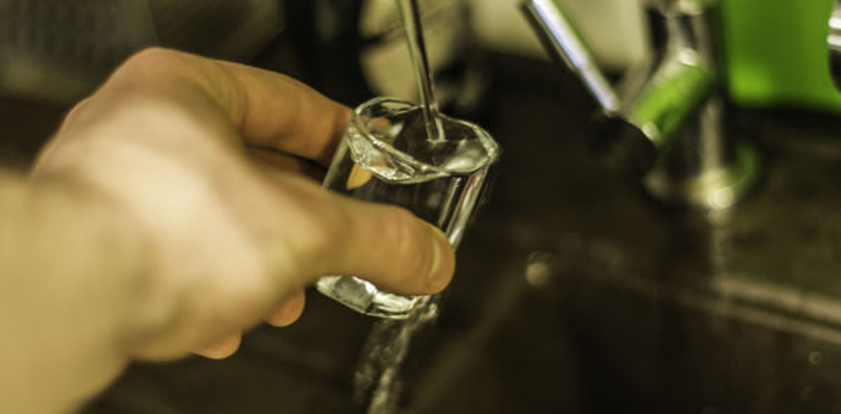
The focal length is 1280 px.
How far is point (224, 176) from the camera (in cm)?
30.6
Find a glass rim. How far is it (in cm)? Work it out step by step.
Position in the image: (408, 157)
Edges: (351, 119), (498, 156)
Span in the image = sqrt((498 - 351)^2 + (156 - 119)^2) = 152 px
True span ≈ 4.7 cm
Depth = focal length * true span / span in the image = 1280 * 4.7 / 152 = 39.6 cm
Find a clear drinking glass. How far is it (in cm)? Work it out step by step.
Position in the image: (405, 183)
Edges: (360, 309), (442, 115)
Span in the image = sqrt((442 - 360)^2 + (309 - 115)^2) = 211 px
True span ≈ 6.5 cm
Depth = focal length * true span / span in the image = 1280 * 6.5 / 211 = 39.4 cm
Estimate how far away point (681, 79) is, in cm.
50.6
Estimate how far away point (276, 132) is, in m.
0.419
